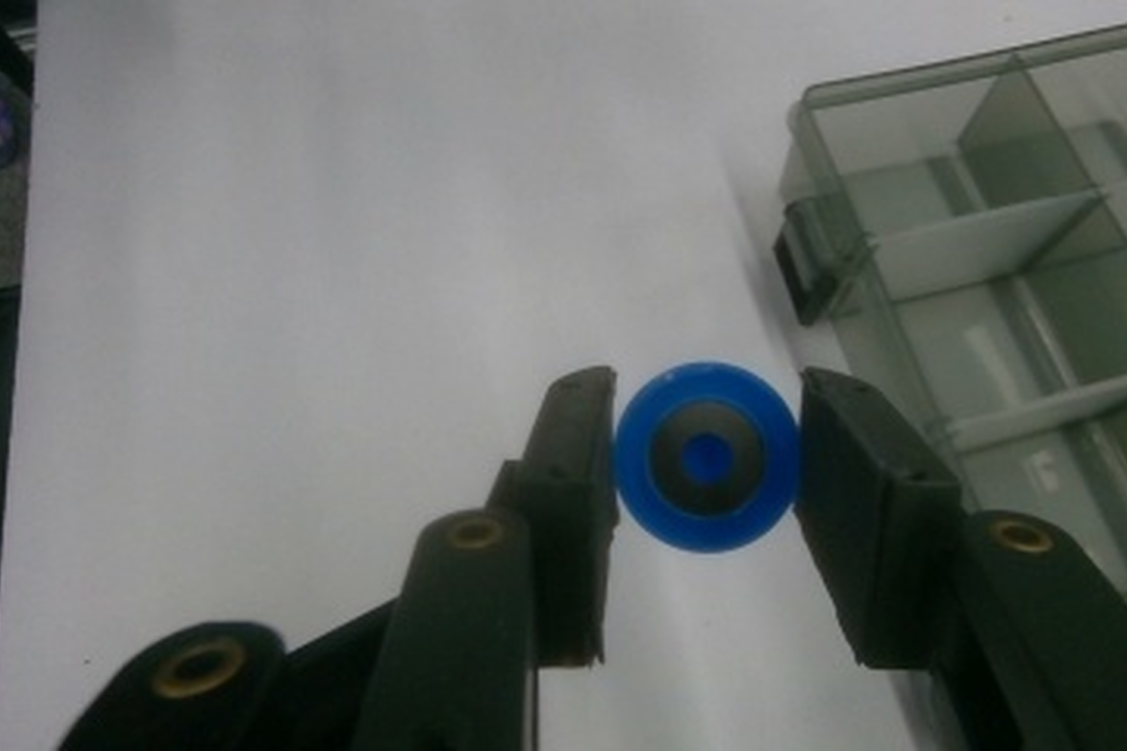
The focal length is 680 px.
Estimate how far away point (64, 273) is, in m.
0.201
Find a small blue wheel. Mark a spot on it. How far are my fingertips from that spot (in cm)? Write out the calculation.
Where the fingertips would meet: at (697, 415), depth ≈ 11.2 cm
Small blue wheel: at (705, 461), depth ≈ 8.7 cm
Forward = object depth - fingertip depth = 8.7 - 11.2 = -2.5 cm
Right of the fingertips ≈ -0.1 cm
Down from the fingertips ≈ 0.4 cm
Total distance = sqrt(forward^2 + right^2 + down^2) = sqrt((-2.5)^2 + (-0.1)^2 + 0.4^2) = 2.5 cm
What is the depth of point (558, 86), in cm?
23.1
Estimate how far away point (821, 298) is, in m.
0.183
